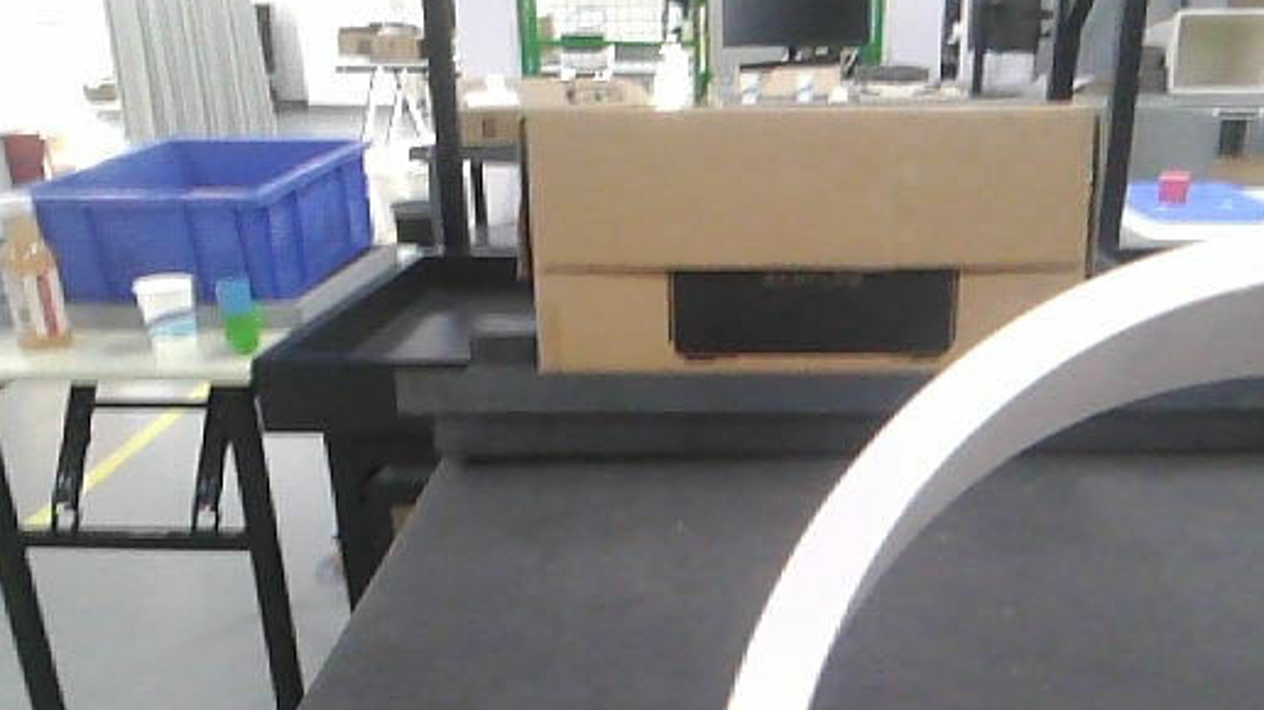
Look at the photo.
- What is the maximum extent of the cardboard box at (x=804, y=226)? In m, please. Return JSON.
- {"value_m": 0.455}
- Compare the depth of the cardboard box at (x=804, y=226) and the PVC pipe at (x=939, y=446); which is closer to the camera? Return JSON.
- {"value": "PVC pipe"}
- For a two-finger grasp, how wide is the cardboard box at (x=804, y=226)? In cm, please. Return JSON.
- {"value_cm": 21.2}
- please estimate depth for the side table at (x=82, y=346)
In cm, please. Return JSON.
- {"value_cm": 153.2}
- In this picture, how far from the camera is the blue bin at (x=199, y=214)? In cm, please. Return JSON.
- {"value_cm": 154.8}
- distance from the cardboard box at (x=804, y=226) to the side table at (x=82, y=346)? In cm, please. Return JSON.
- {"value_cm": 101.7}
